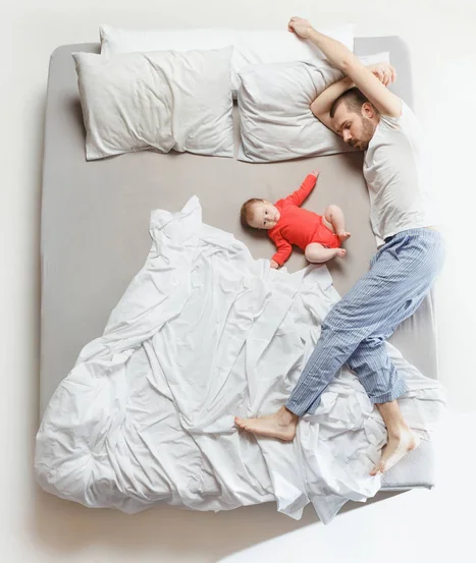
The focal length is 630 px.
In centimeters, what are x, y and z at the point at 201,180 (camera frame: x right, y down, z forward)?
(-12, -33, 204)

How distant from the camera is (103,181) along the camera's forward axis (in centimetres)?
202

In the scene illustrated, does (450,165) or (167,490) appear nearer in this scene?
(167,490)

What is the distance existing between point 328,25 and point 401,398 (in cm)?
145

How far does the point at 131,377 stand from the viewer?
6.01 feet

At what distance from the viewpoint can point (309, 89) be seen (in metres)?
2.02

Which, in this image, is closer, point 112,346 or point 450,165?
point 112,346

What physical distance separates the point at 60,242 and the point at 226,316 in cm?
57

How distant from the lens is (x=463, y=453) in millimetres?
2087

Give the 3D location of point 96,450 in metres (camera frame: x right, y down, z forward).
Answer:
(-0.39, 0.47, 1.76)

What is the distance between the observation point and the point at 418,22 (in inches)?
96.3

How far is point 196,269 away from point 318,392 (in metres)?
0.53

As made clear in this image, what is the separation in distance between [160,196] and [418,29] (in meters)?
1.26

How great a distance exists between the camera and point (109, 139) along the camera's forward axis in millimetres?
2015

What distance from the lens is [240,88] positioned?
2.06 m

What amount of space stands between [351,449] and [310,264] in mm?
568

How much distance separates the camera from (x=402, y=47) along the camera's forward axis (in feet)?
7.04

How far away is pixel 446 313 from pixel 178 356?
97cm

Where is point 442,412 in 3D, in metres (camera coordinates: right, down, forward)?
(0.60, 0.38, 1.83)

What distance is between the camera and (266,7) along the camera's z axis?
2.42 m
